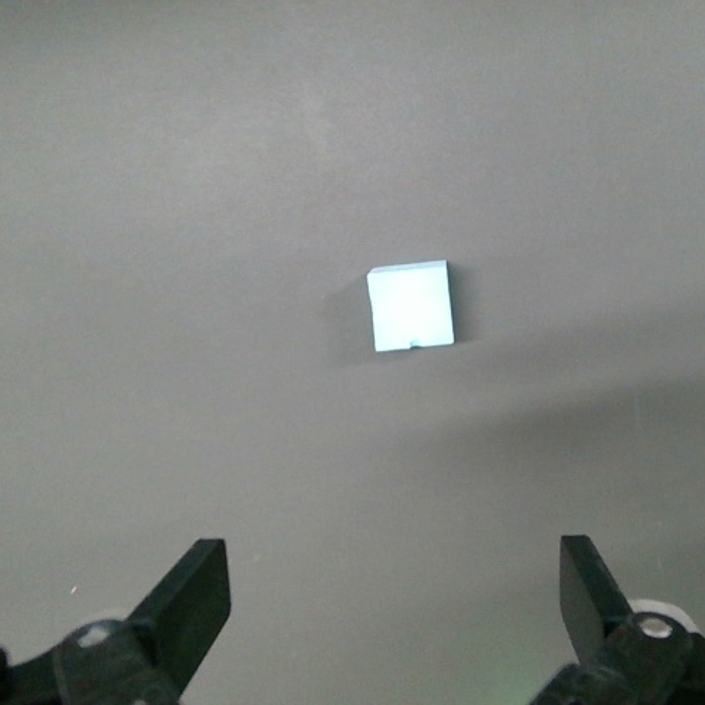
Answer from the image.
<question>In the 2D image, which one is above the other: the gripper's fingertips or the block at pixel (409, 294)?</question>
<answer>The block at pixel (409, 294) appears above the gripper's fingertips in the 2D image.</answer>
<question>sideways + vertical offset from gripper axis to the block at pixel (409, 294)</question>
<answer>The gripper should go 0.7 centimeters to the left and 8.7 centimeters up.</answer>
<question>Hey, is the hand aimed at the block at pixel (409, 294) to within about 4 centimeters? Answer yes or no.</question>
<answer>No</answer>
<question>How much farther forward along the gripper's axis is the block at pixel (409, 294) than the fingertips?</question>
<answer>Close to 27.3 centimeters.</answer>
